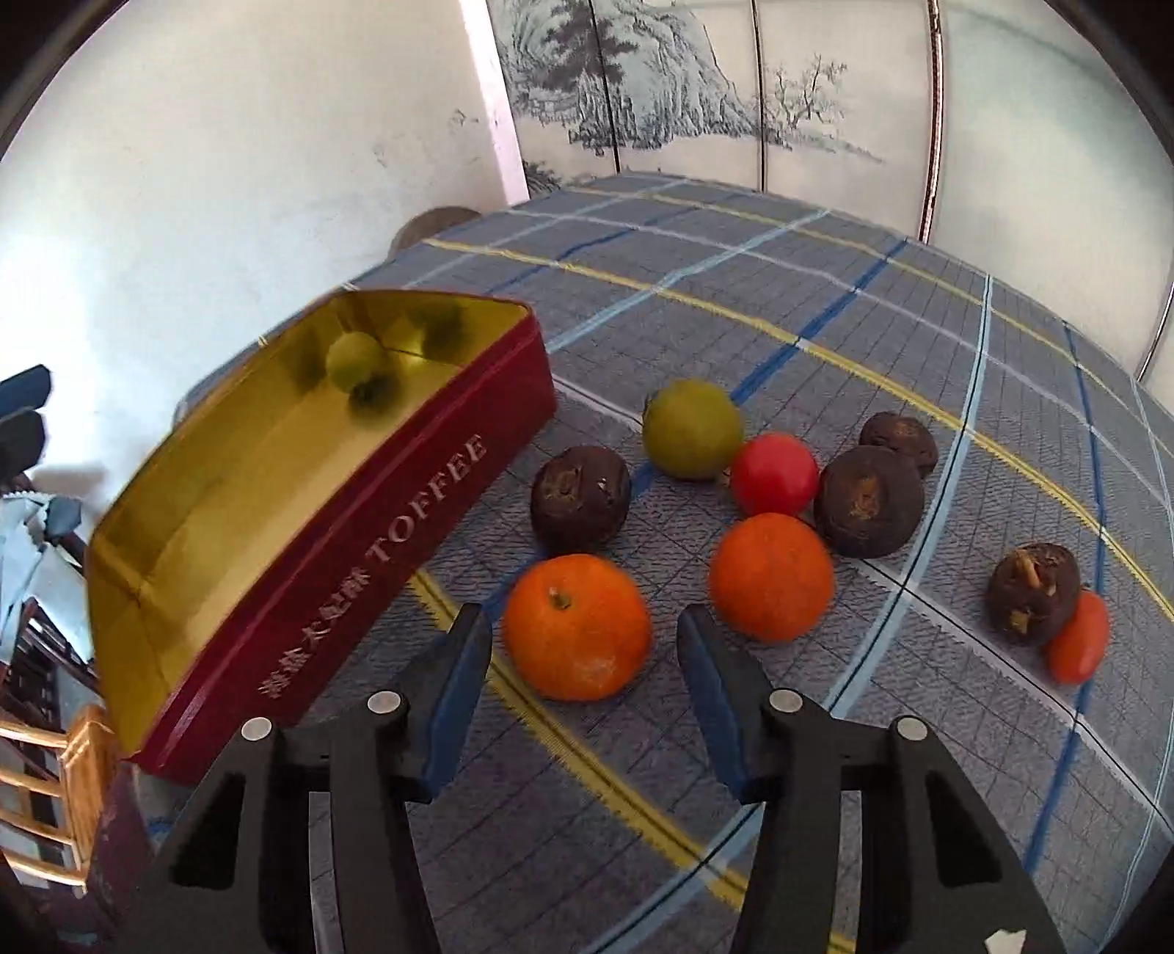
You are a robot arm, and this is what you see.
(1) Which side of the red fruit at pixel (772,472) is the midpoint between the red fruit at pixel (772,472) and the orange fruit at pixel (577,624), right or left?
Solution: left
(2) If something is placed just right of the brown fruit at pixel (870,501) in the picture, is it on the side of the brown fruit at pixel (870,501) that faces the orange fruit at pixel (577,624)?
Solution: no
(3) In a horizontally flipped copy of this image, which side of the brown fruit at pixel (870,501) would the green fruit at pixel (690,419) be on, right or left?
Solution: right
